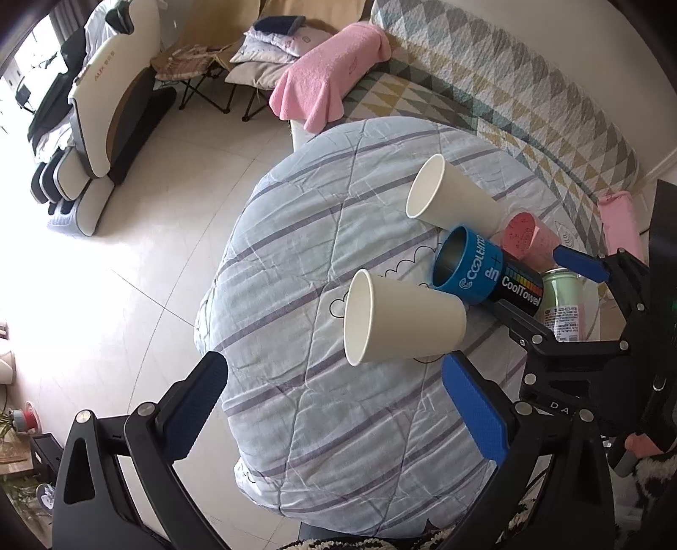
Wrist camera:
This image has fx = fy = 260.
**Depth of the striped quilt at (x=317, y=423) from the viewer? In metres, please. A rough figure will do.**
0.20

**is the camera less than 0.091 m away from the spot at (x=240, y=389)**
no

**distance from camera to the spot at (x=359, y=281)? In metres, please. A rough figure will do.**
0.20

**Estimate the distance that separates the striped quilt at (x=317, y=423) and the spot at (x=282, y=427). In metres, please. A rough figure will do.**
0.03

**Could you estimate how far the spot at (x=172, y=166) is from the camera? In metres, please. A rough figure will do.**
1.09

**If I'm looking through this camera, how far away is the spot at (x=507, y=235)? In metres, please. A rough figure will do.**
0.27

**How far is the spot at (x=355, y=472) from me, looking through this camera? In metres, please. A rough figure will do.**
0.19

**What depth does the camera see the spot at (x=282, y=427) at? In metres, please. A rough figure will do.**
0.20

